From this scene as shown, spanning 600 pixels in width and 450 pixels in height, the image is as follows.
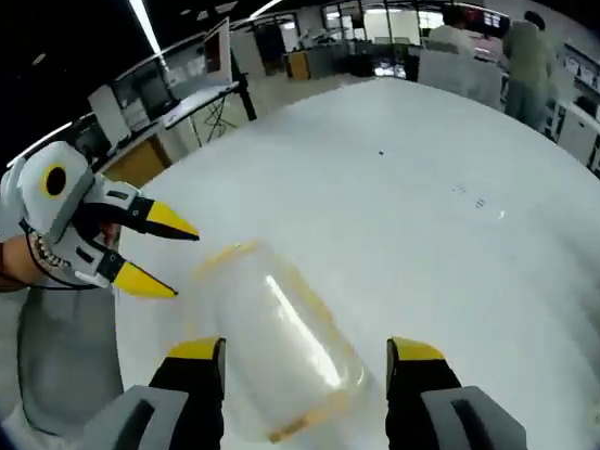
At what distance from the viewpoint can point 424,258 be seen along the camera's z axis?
0.811 ft

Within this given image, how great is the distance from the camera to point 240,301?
268 millimetres

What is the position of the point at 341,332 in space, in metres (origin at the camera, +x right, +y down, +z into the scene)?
(0.043, 0.110, 0.215)

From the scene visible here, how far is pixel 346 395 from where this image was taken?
0.17m

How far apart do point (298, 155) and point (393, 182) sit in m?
0.21

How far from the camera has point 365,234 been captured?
0.964 feet

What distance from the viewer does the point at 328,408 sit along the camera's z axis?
16.4 centimetres

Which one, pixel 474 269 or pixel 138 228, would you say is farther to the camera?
pixel 474 269

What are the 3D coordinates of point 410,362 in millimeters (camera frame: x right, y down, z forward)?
(41, 50, 66)

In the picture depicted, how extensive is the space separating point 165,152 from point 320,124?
2.24m

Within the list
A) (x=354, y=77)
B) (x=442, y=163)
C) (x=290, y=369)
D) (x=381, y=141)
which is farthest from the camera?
(x=354, y=77)

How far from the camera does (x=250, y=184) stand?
44.0 centimetres

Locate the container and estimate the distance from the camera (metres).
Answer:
(276, 334), 0.229 metres

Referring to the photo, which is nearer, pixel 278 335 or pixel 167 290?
pixel 167 290

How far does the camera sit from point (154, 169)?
74.41 inches

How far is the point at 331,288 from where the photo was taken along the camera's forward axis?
253mm

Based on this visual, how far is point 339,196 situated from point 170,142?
101.08 inches

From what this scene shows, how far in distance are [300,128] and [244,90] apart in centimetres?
41.6
